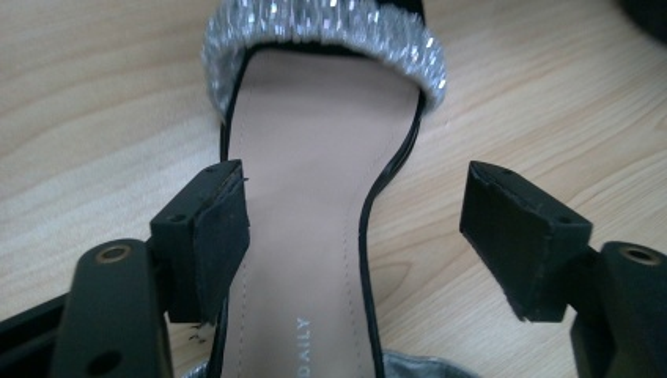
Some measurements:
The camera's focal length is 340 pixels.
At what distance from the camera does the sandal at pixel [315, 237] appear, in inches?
5.2
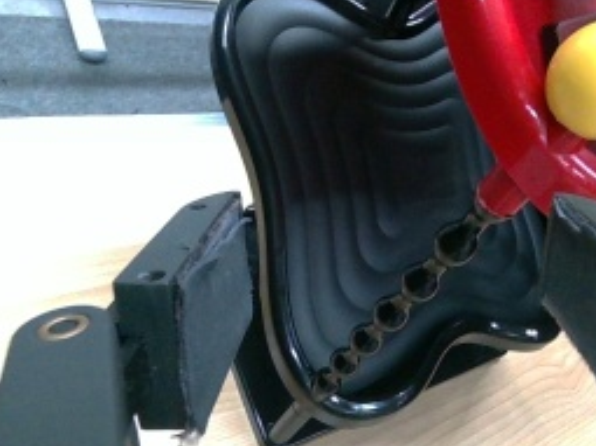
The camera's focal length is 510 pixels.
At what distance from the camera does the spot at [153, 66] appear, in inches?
61.3
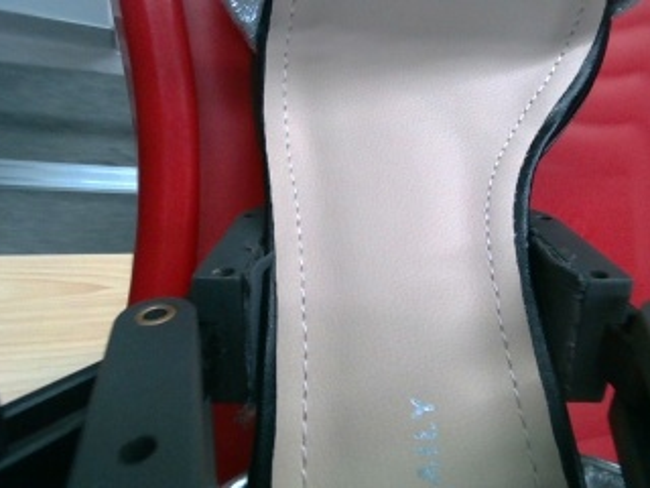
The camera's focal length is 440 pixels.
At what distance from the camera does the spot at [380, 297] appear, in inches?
3.2
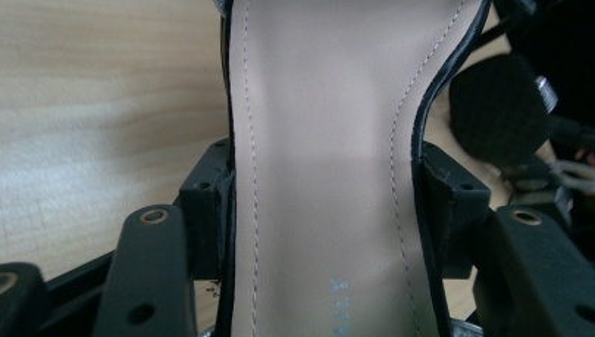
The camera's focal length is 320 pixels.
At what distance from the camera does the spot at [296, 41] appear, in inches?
3.7
